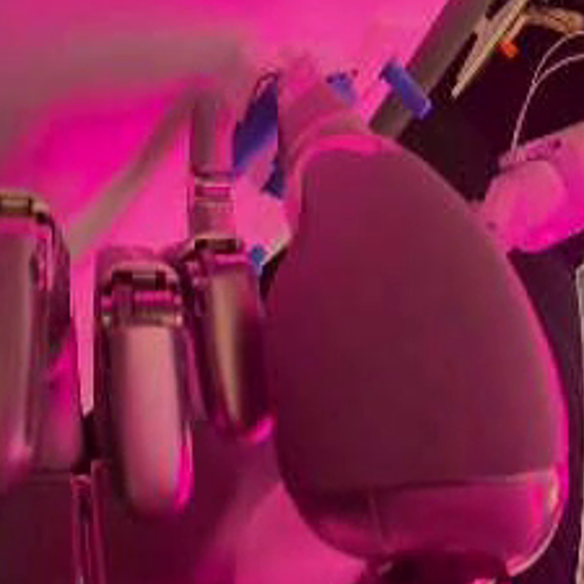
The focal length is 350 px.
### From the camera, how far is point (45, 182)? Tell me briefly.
The distance between the lens and point (45, 182) is 8.7 centimeters.

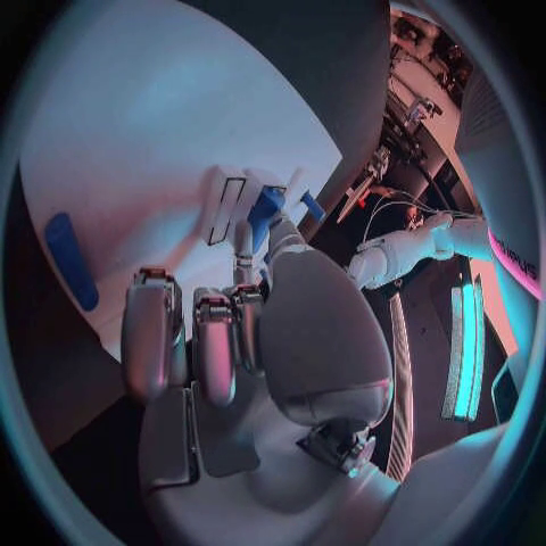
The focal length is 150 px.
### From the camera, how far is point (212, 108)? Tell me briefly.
The distance between the lens and point (212, 108) is 6.2 centimeters.

